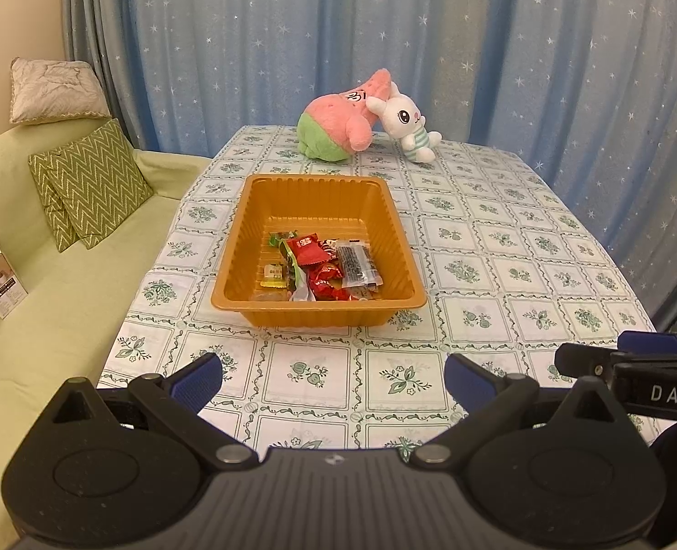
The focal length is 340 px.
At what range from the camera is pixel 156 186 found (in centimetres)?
118.1

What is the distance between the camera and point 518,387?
8.4 centimetres

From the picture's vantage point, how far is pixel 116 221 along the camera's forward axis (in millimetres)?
1025

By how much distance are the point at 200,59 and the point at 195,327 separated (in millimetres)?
1059

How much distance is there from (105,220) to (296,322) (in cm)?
102.1

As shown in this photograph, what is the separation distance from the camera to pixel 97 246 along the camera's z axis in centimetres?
95.1

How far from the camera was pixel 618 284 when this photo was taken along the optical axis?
0.468 m

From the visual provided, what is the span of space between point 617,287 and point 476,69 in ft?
2.083

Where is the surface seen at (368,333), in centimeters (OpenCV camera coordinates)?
(3.4, 6.6, 38.1)

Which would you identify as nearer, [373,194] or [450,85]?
[373,194]

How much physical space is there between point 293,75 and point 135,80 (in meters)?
0.704

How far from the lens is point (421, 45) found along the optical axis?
79.3 cm

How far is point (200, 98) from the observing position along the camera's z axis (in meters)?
1.067

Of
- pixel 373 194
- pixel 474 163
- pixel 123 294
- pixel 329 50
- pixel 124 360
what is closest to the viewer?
pixel 124 360

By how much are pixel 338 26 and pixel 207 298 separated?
915mm

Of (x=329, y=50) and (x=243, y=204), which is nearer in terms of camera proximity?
(x=243, y=204)

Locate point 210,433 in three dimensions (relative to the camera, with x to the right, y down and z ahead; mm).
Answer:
(-28, 35, 66)

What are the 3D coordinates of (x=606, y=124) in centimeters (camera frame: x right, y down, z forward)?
(82.6, -46.0, 72.3)

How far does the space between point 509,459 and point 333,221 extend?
1.631 feet

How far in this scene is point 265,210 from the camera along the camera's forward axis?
52.0 centimetres

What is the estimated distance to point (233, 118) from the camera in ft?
3.557

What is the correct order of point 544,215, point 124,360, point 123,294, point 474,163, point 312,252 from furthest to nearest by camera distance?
point 123,294 → point 474,163 → point 544,215 → point 312,252 → point 124,360

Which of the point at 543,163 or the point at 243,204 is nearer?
the point at 243,204
